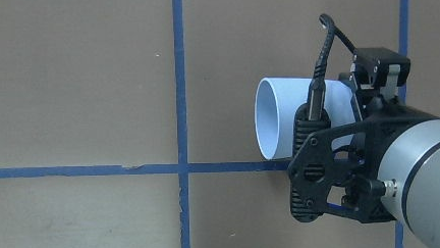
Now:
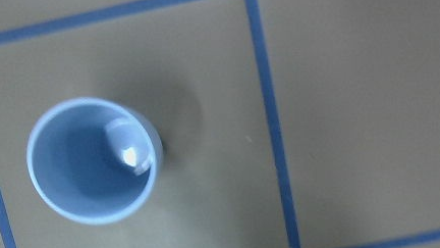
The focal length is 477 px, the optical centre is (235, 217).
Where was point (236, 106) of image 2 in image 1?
[153, 29]
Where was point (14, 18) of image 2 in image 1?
out of view
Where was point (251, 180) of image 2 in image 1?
[155, 91]
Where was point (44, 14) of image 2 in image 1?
out of view
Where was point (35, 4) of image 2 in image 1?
out of view
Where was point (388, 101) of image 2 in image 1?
[273, 49]
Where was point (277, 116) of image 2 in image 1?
[184, 44]
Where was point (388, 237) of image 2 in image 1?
[260, 159]
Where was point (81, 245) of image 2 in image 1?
[2, 121]
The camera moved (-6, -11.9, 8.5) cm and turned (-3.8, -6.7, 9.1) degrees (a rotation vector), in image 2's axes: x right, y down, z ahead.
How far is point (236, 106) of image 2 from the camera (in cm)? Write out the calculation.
Same point in image 1: (153, 29)
Lens distortion: small
Without the rotation = (153, 29) rotated by (3.8, 6.7, -9.1) degrees = (176, 6)
Disparity in y = 6 − 106 = -100 px
Pixels from centre = 6 − 217 = -211 px
Depth = (focal length × move down − pixels from centre × move ahead) ÷ disparity = (477 × (-11.9) − (-211) × 8.5) ÷ (-100) = (-5676.3 − (-1793.5)) ÷ (-100) = -3882.8 ÷ (-100) = 38.8 cm
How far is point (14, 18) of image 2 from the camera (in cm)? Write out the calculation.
Same point in image 1: out of view, so can't triangulate
Depth ≈ 37.7 cm
